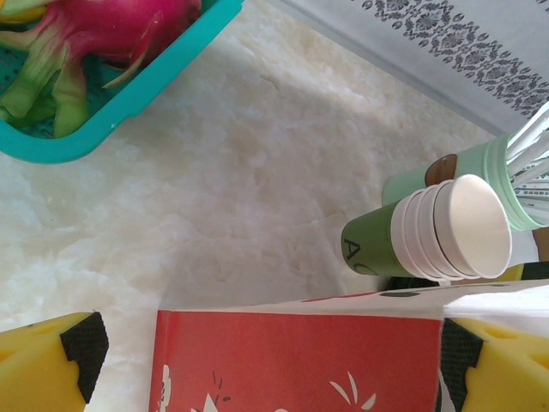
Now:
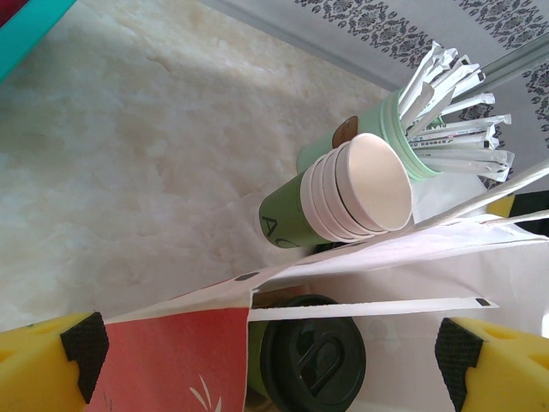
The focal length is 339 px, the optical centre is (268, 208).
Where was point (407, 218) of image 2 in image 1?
[504, 267]
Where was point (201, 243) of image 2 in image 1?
[283, 254]
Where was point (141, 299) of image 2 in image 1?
[224, 296]
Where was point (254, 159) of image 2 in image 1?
[343, 182]
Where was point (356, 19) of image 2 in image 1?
[464, 56]
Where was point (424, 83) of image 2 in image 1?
[543, 131]
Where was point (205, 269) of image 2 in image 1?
[283, 280]
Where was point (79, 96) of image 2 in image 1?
[201, 105]
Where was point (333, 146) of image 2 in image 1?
[426, 181]
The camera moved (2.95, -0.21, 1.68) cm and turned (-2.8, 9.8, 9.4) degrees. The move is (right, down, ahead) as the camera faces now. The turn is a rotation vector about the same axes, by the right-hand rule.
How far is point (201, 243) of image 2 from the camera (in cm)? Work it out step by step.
In image 1: (283, 254)
Lens distortion: small
Without the rotation = (283, 254) rotated by (2.8, -9.8, -9.4) degrees = (231, 239)
Disparity in x = 231 − 201 = 30 px
Pixels from centre = 231 − 268 = -37 px
Depth = (focal length × move right − pixels from centre × move ahead) ÷ disparity = (339 × 2.95 − (-37) × 1.68) ÷ 30 = (1000.05 − (-62.16)) ÷ 30 = 1062.21 ÷ 30 = 35.4 cm
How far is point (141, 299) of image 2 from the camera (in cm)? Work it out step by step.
In image 1: (224, 296)
Lens distortion: small
Without the rotation = (224, 296) rotated by (2.8, -9.8, -9.4) degrees = (179, 292)
Disparity in x = 179 − 141 = 38 px
Pixels from centre = 179 − 268 = -89 px
Depth = (focal length × move right − pixels from centre × move ahead) ÷ disparity = (339 × 2.95 − (-89) × 1.68) ÷ 38 = (1000.05 − (-149.52)) ÷ 38 = 1149.57 ÷ 38 = 30.3 cm
